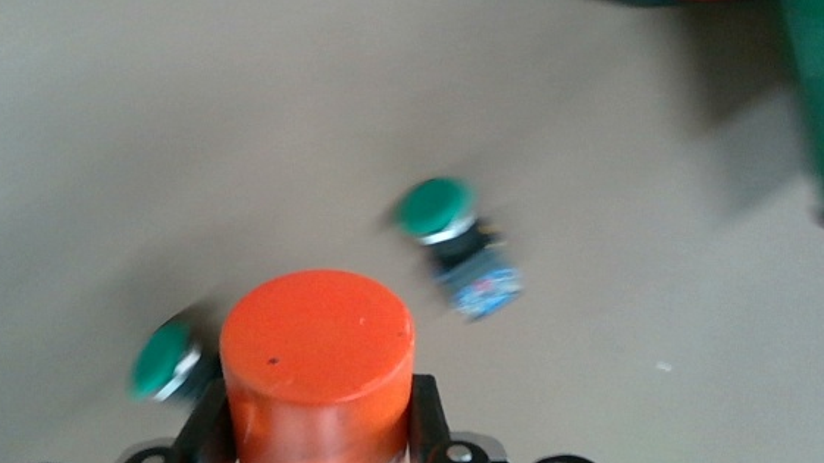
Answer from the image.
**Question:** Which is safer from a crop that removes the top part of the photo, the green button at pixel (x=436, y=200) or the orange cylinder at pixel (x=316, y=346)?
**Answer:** The orange cylinder

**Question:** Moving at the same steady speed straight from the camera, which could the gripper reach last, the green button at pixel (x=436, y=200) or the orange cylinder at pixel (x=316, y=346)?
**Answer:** The green button

